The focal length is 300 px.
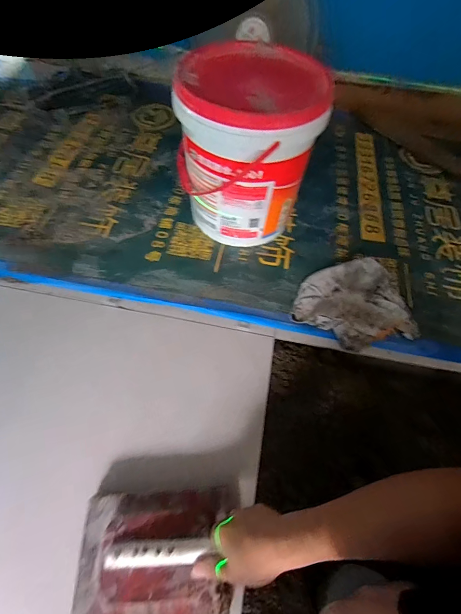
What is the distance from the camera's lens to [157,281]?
2.424 ft

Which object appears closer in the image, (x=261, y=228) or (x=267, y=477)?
(x=267, y=477)

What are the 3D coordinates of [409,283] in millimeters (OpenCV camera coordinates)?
(465, -61, 782)

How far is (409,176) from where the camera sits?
0.98m

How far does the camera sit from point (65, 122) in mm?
1043

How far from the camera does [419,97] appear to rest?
1.13 m

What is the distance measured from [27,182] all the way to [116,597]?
39.72 inches

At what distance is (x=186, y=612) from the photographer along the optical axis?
0.42 metres

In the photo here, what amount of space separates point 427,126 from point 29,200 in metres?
1.43

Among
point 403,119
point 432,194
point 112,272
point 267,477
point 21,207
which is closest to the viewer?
point 267,477

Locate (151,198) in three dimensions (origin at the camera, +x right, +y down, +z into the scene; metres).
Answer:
(-0.233, -0.320, 0.885)

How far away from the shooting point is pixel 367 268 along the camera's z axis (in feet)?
2.45

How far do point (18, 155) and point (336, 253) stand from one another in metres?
1.02

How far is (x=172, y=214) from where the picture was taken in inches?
33.69

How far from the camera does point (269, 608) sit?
457 millimetres

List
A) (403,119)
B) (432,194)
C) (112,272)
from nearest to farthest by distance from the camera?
(112,272) → (432,194) → (403,119)

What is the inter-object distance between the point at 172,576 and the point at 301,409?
0.33 meters

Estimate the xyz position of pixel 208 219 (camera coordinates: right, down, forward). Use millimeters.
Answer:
(-55, -225, 768)

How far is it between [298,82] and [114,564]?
2.774 feet

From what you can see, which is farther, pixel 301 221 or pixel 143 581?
pixel 301 221

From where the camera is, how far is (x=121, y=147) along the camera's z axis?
100.7 cm

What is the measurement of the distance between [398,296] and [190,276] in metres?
0.52
